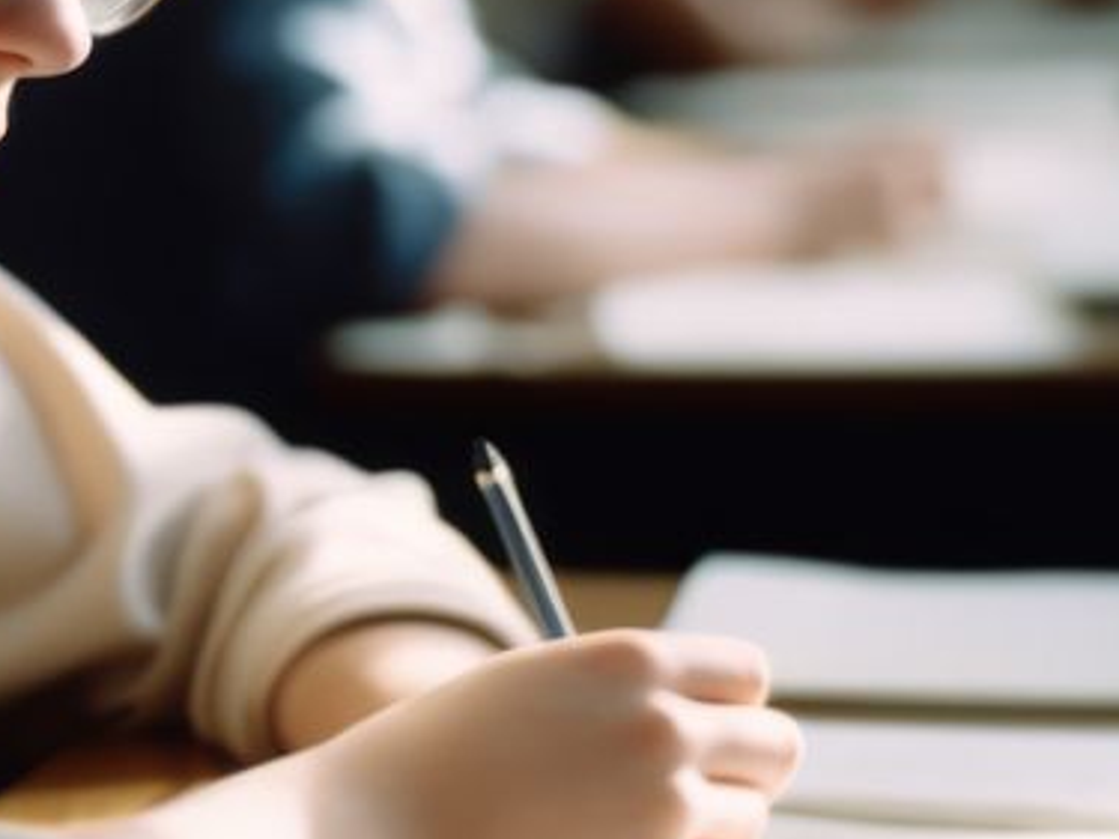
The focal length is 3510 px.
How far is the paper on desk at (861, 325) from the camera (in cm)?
231.1
